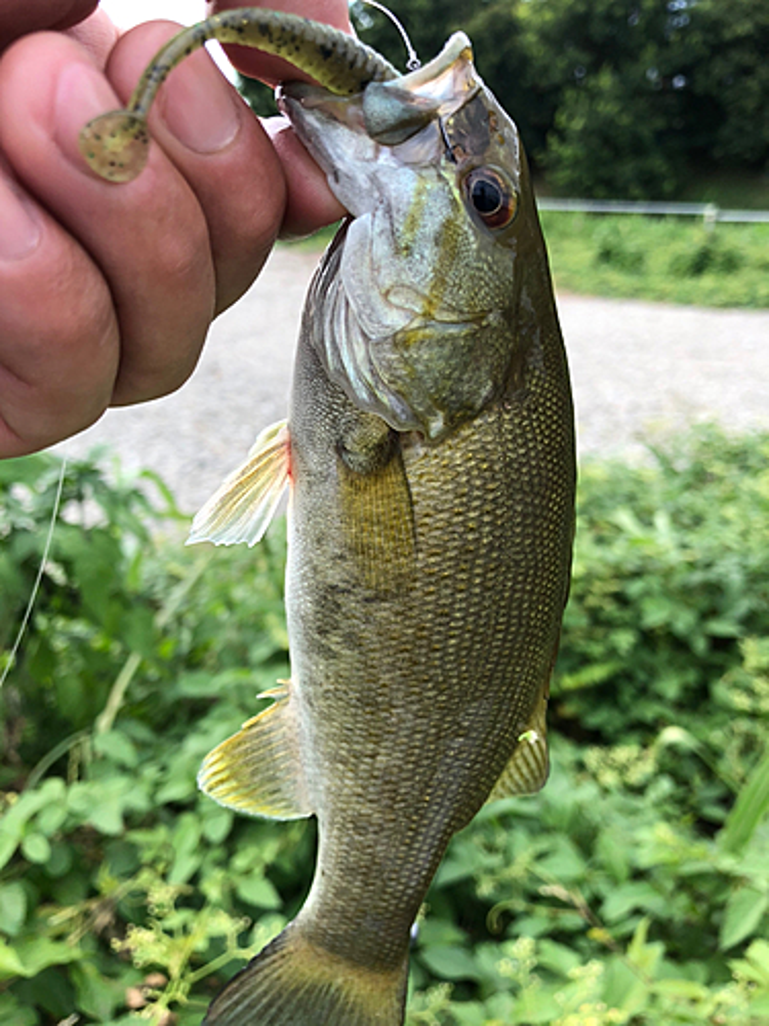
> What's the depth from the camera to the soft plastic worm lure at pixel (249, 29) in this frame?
About 215 mm from the camera.
